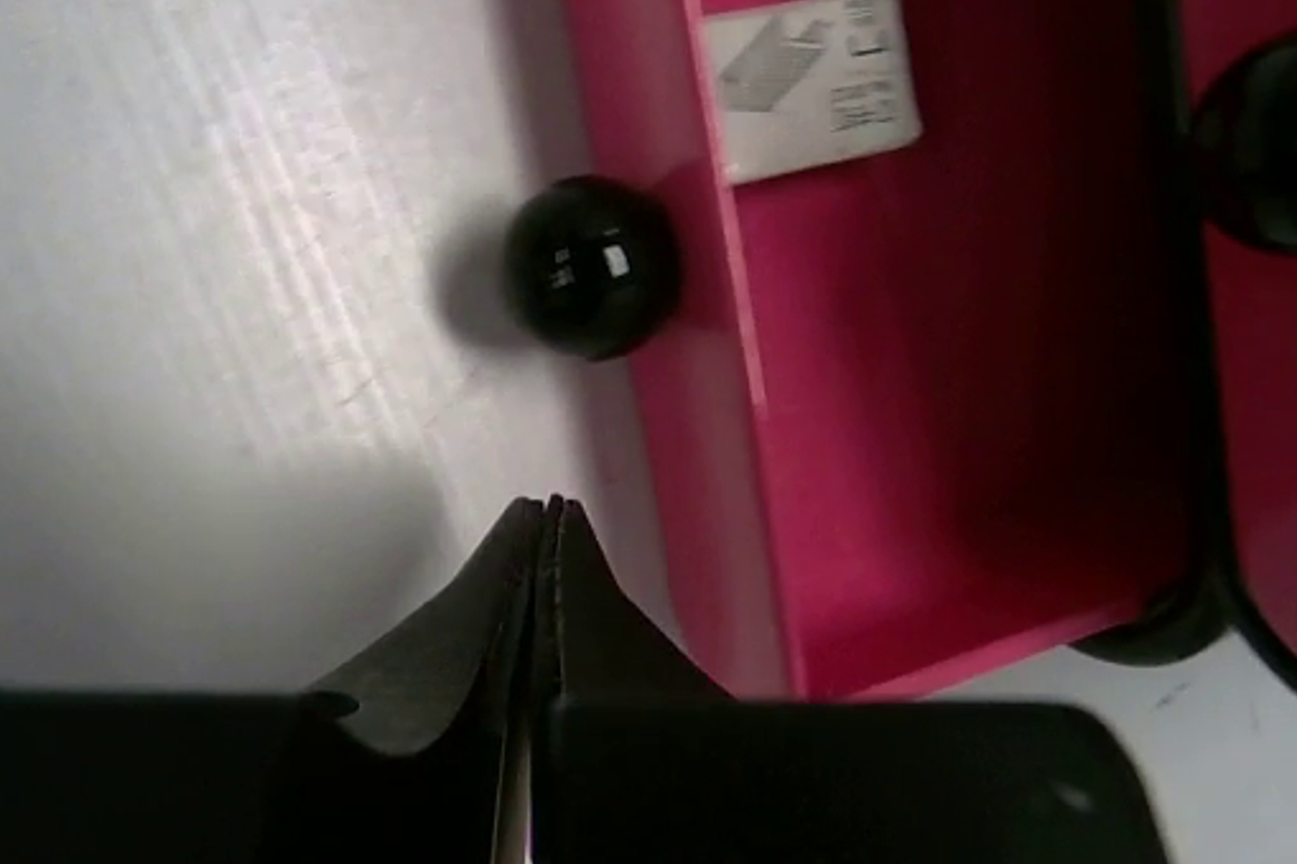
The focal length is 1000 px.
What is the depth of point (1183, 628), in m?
0.188
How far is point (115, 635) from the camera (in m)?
0.160
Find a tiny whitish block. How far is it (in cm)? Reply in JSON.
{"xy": [814, 85], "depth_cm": 17.8}
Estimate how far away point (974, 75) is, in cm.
21.1
